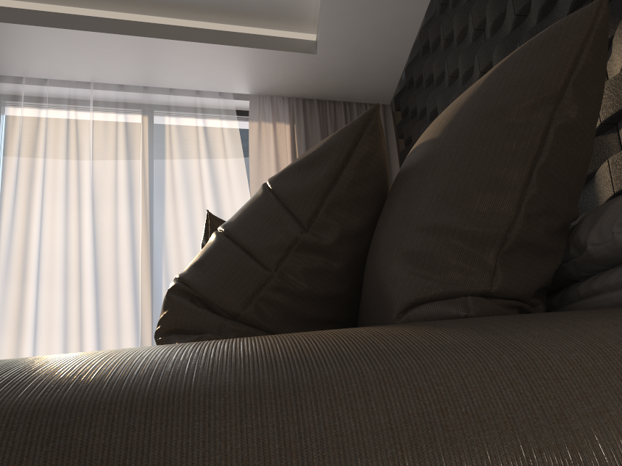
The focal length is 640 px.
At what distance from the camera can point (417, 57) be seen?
12.2 feet

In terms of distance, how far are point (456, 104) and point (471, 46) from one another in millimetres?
1849

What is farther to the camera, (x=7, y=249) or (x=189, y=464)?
(x=7, y=249)

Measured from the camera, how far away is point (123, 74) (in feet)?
12.7

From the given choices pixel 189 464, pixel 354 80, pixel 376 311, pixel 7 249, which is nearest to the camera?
pixel 189 464

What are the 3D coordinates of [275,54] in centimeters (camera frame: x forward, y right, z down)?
(371, -20, -102)

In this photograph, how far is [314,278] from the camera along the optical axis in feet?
3.56

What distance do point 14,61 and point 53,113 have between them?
12.7 inches

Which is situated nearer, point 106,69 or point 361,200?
point 361,200

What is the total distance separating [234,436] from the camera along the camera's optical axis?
0.41m

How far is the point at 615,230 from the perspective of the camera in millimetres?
787

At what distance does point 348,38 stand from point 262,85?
72 cm

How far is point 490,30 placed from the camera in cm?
242

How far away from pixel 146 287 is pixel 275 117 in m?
1.32

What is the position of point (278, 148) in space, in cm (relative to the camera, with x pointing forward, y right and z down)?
(408, -20, -53)

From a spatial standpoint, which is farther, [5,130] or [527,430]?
[5,130]

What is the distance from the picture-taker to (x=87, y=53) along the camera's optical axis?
12.0 feet

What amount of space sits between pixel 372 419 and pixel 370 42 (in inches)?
135

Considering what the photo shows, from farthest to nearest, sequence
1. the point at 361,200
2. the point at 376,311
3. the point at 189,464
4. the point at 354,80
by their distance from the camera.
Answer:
1. the point at 354,80
2. the point at 361,200
3. the point at 376,311
4. the point at 189,464

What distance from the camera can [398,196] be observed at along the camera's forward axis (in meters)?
0.99

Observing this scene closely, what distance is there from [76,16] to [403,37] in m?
1.71

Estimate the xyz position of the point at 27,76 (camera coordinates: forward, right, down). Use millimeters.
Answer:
(3873, -1593, -890)

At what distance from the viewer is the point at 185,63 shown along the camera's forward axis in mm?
3775
